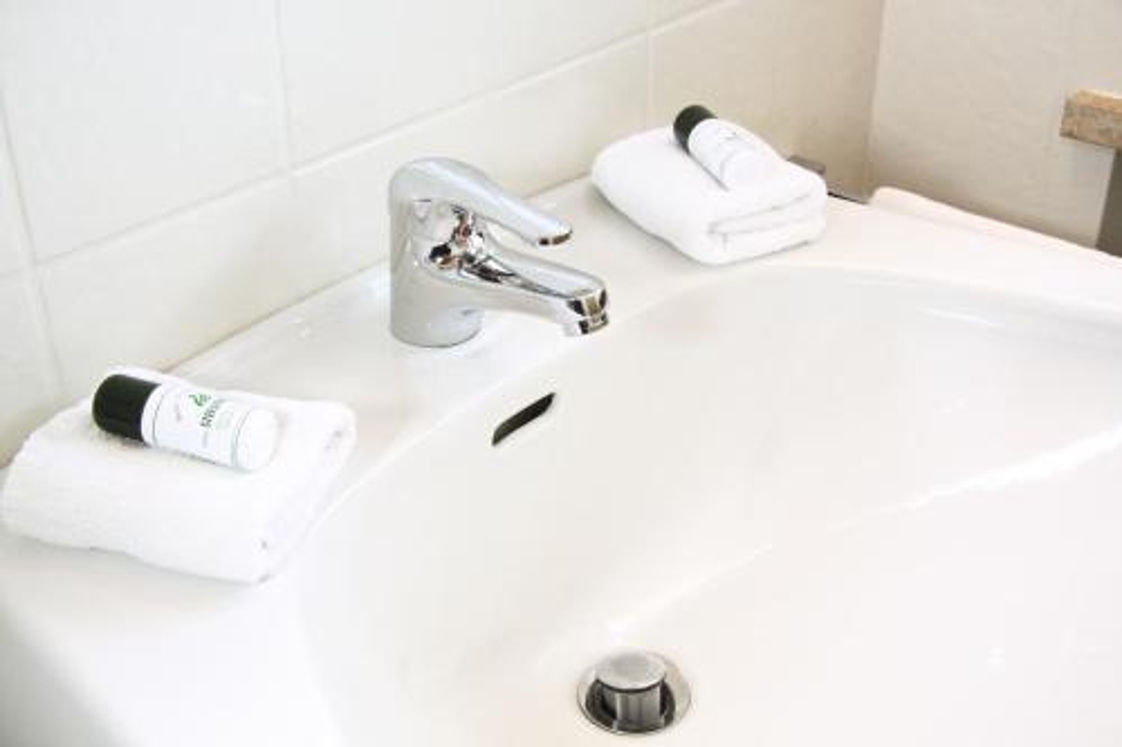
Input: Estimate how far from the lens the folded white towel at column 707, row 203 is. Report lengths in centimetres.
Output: 143.5 cm
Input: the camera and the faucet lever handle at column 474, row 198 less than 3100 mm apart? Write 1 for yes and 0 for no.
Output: 1
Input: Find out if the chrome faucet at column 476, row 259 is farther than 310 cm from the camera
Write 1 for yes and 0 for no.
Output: 0
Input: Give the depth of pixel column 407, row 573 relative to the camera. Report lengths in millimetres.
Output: 1277 mm
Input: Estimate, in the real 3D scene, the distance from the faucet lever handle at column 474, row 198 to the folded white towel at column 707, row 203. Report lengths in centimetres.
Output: 20.8 cm
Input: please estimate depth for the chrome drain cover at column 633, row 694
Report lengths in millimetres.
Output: 1349 mm
